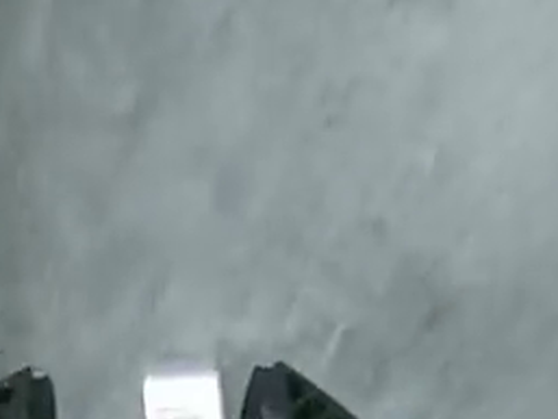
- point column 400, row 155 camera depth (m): 0.212
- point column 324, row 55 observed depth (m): 0.208
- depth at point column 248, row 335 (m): 0.209
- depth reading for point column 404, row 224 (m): 0.213
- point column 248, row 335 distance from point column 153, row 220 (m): 0.032
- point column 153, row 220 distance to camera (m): 0.204
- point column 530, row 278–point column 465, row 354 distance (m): 0.021
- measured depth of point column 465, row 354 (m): 0.217
